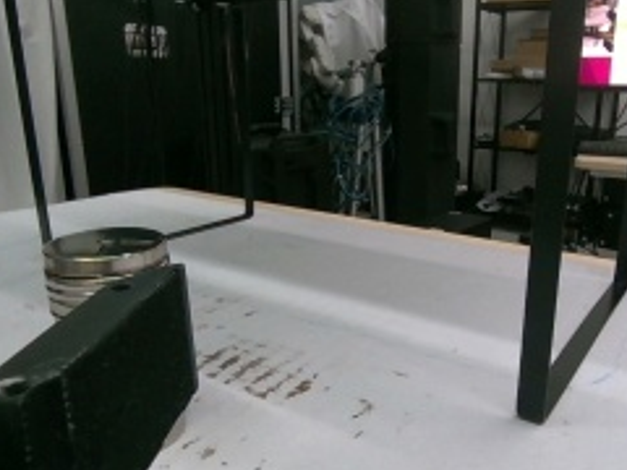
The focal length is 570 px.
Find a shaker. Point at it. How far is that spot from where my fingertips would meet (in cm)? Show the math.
Where the fingertips would meet: at (439, 287), depth ≈ 11.2 cm
Shaker: at (105, 265), depth ≈ 18.4 cm
Forward = object depth - fingertip depth = 18.4 - 11.2 = 7.2 cm
Right of the fingertips ≈ -10.2 cm
Down from the fingertips ≈ -0.3 cm
Distance = √(forward² + right² + down²) = √(7.2² + (-10.2)² + (-0.3)²) = 12.5 cm
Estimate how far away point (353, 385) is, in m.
0.26
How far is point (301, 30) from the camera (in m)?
2.54
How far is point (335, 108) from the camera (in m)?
2.56
